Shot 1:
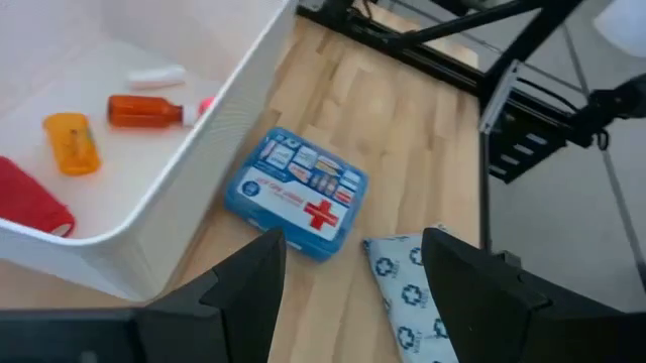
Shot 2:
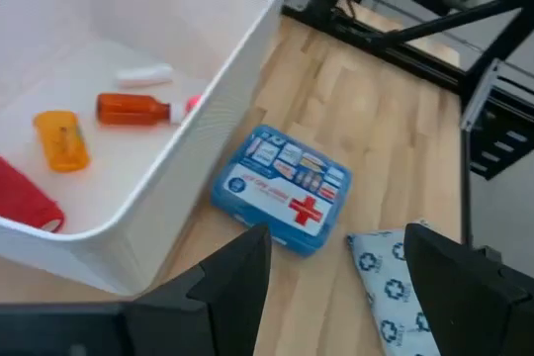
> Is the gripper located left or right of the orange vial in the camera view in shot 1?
right
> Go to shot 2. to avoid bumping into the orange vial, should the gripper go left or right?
right
